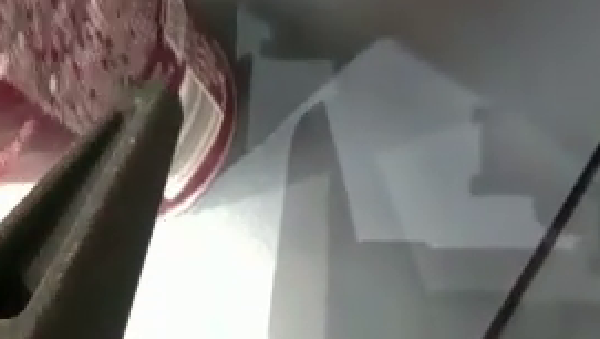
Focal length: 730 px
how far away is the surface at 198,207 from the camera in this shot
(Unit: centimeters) 20.6
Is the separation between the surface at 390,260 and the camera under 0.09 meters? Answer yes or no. No.
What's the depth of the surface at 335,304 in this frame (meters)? 0.193
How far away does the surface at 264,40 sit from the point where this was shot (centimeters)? 21.5
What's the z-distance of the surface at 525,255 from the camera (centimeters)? 18.9
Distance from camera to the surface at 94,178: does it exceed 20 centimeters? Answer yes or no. No.
